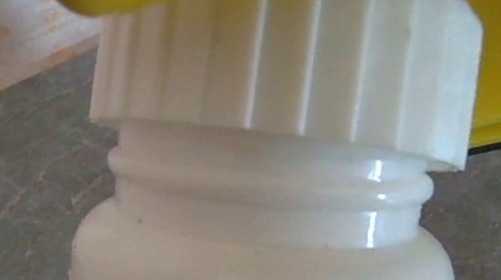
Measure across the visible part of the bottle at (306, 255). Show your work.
Real span ≈ 4.2 cm
Edge pixels: (78, 230), (451, 272)
Span in the image = √((451 - 78)² + (272 - 230)²) = 375 px
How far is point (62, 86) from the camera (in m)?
0.50
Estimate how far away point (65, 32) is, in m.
0.54
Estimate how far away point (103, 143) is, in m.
0.45
